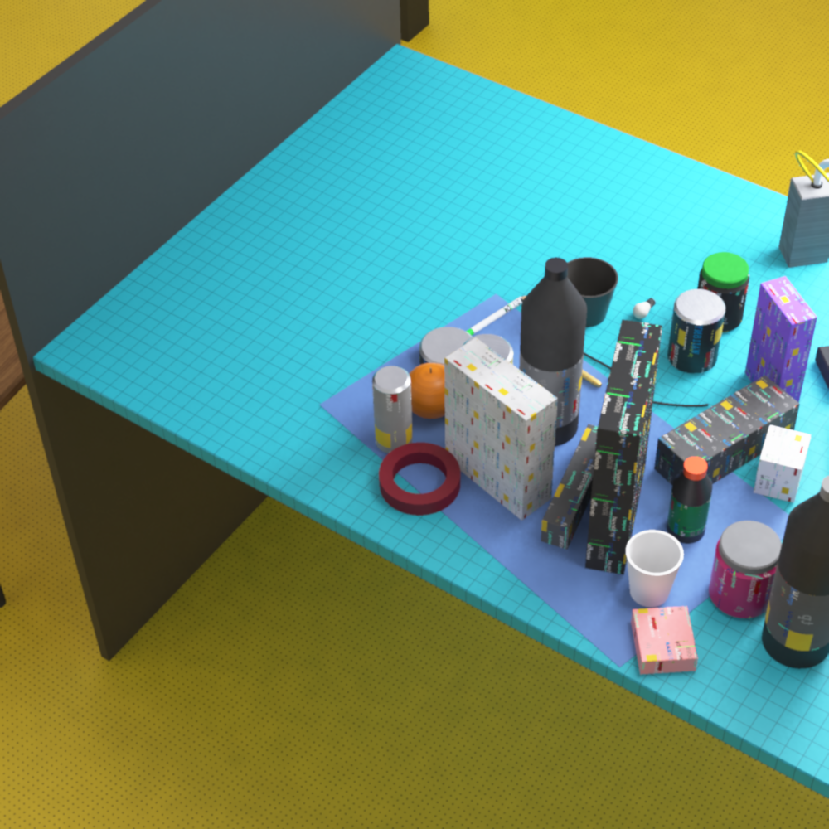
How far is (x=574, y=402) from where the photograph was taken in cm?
237.1

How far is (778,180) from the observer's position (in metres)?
4.037

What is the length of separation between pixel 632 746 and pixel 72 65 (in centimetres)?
151.7

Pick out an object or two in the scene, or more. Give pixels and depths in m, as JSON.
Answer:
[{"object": "pen", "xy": [496, 316], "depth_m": 2.589}, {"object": "can", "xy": [695, 331], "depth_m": 2.442}]

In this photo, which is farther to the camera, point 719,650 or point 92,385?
point 92,385

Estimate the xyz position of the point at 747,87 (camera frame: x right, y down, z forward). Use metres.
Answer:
(0.841, -0.826, 4.284)

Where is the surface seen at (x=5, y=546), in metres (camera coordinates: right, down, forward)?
(-0.805, 0.260, 3.335)

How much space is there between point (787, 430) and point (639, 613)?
0.358 meters

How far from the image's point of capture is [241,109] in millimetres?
2758

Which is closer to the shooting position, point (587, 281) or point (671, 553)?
point (671, 553)

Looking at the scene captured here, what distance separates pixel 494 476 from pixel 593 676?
0.900 meters

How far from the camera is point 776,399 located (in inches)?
93.77

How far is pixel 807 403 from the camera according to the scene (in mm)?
2467

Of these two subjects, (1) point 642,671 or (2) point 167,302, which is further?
(2) point 167,302

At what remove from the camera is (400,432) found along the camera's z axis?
2379 millimetres

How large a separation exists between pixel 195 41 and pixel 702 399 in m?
0.935

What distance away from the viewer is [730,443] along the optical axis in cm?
232.8

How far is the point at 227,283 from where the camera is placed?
8.745ft
